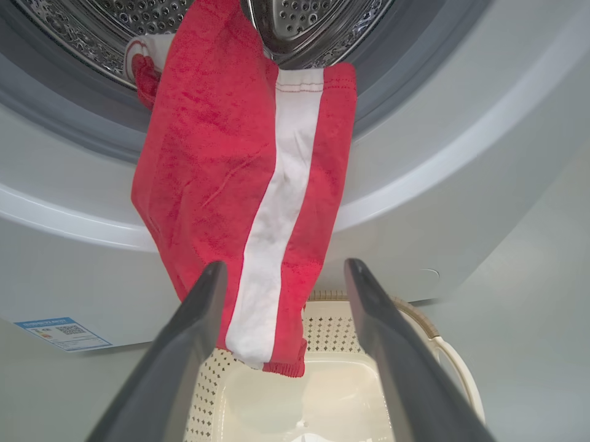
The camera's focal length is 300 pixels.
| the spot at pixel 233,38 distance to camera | 18 centimeters. |
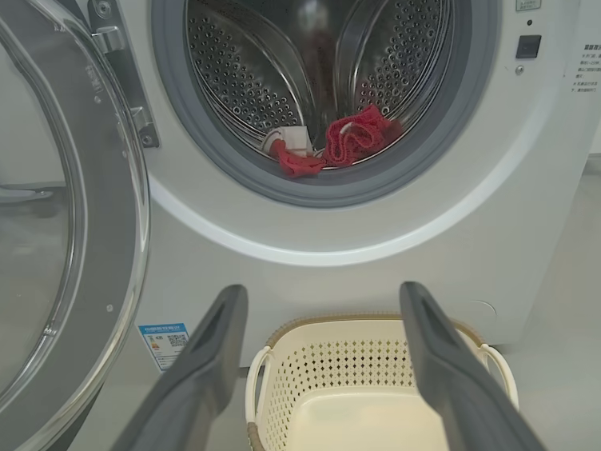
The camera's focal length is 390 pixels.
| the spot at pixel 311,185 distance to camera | 46 centimeters. |
